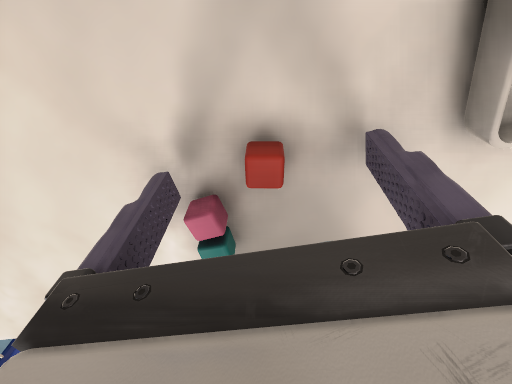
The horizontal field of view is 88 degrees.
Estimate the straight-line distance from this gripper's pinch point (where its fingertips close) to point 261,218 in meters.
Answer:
0.054

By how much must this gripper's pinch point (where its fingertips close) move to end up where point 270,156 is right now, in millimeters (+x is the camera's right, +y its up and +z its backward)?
(3, 5, 10)

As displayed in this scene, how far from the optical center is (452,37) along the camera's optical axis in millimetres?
126

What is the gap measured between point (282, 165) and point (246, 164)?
2.0cm

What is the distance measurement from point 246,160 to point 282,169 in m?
0.020

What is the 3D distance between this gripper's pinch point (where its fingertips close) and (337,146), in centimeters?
4.7

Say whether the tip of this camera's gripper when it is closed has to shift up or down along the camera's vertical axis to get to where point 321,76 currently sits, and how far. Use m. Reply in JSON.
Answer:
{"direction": "up", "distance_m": 0.046}

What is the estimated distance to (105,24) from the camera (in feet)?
0.419

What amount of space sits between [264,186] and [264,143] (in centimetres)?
2.5

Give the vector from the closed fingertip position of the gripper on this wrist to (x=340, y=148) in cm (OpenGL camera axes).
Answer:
(4.6, 1.2, -0.8)

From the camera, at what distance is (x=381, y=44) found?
0.129m

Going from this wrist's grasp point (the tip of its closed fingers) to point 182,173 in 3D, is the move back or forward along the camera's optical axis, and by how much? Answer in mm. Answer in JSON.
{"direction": "forward", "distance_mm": 22}

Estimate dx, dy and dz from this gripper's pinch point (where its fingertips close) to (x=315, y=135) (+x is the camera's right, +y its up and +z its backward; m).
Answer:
(0.030, 0.019, -0.004)

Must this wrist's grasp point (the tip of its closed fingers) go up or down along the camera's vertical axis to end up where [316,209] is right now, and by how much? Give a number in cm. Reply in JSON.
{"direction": "down", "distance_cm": 2.7}

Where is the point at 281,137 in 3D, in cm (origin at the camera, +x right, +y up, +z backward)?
(1.5, 3.3, -15.8)

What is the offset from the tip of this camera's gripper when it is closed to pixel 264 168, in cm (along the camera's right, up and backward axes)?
(0.0, -0.1, 0.7)

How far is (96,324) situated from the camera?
2.40 inches

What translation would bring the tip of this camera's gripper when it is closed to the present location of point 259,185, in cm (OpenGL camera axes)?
(-0.3, -1.0, 0.1)

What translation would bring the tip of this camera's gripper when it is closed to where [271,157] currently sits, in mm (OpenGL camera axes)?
(3, 4, 10)

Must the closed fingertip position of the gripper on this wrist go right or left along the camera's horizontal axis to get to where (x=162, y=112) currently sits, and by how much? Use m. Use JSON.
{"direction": "left", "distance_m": 0.059}
